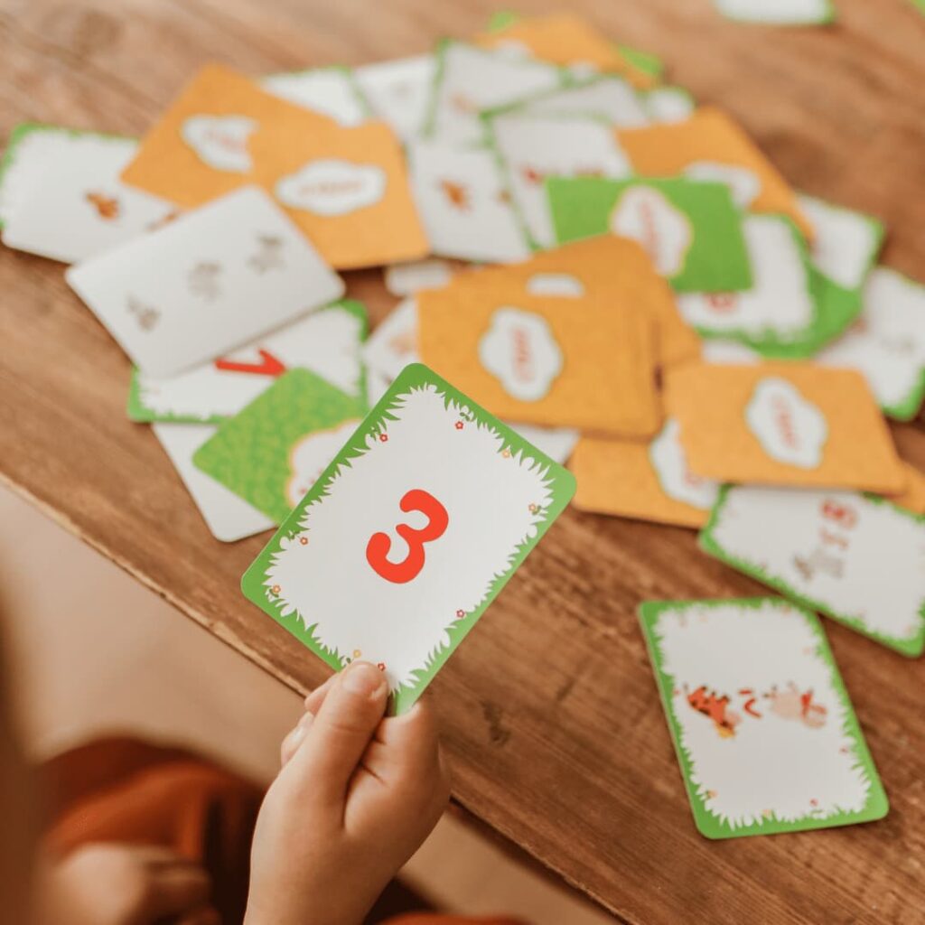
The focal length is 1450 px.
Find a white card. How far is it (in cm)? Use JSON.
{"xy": [206, 283], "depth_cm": 53.7}
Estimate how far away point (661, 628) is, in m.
0.500
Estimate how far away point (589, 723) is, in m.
0.484
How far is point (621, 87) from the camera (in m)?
0.647
